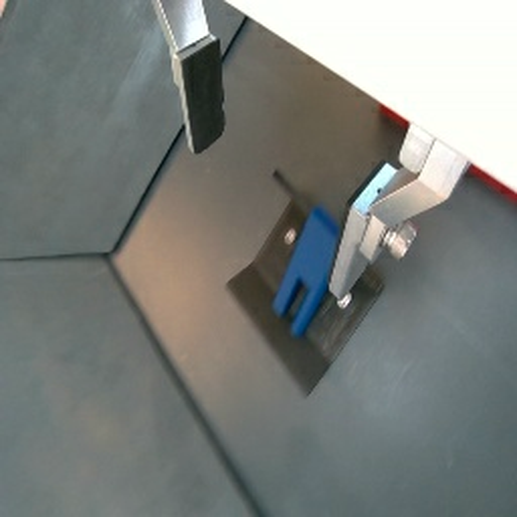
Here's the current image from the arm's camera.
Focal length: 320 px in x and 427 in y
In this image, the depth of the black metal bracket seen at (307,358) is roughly 316 mm.
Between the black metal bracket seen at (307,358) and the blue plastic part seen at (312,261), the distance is 80 mm.
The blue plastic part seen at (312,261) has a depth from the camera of 283 mm.
